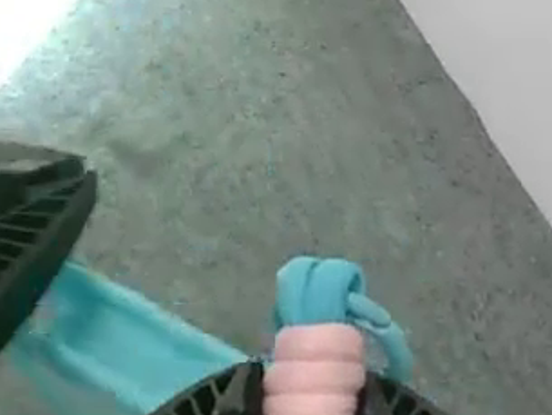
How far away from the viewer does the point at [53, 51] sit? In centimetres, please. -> Approximately 46.7 centimetres
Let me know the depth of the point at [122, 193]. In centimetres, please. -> Approximately 43.6 centimetres
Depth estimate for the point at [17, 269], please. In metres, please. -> Approximately 0.165 metres
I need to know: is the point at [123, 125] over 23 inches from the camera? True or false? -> False
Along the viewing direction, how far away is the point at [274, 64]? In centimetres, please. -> Approximately 51.9 centimetres
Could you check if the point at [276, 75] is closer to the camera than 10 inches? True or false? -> False
